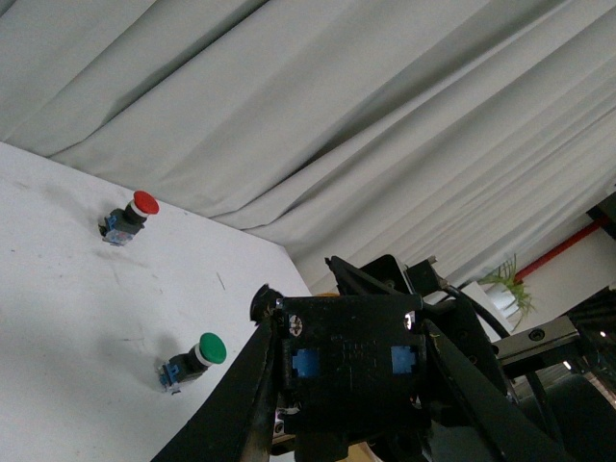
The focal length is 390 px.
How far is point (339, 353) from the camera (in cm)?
8.3
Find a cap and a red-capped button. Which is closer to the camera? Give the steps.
Cap: pixel (213, 348), depth: about 42.9 cm
Red-capped button: pixel (146, 202), depth: about 49.8 cm
Depths: 42.9 < 49.8
Closer to the camera: cap
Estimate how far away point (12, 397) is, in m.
0.302
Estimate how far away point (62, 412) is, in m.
0.325
